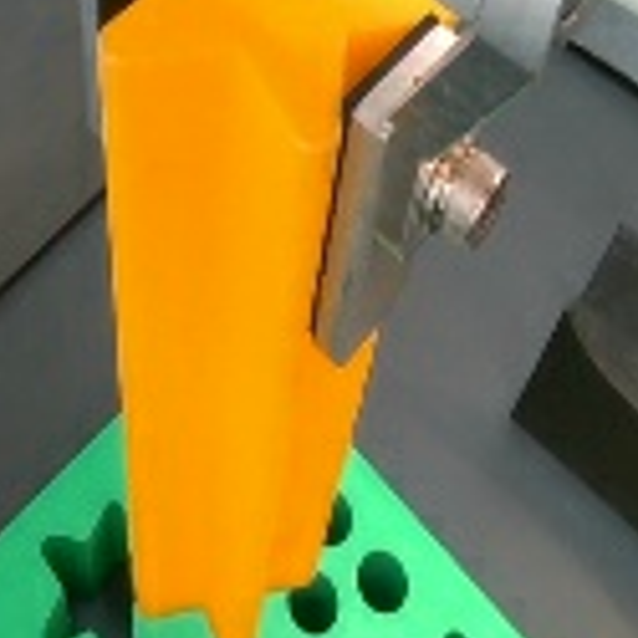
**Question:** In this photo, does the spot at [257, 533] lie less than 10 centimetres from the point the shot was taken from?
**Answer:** no

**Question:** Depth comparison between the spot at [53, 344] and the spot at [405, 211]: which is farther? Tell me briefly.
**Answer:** The farther one is the spot at [53, 344].

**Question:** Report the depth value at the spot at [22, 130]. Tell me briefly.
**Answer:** Somewhere near 44.9 centimetres.

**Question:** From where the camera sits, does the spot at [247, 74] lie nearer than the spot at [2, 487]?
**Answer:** yes

